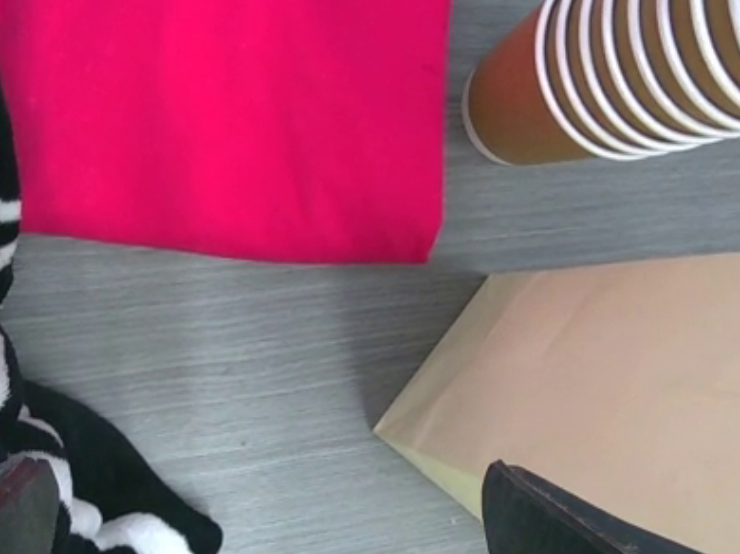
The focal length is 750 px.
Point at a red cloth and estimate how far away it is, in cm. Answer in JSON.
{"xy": [226, 90], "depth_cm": 34.3}
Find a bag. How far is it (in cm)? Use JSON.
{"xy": [703, 397], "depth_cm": 22.5}
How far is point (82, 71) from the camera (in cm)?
32.7
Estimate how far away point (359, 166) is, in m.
0.36
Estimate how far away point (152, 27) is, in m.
0.33
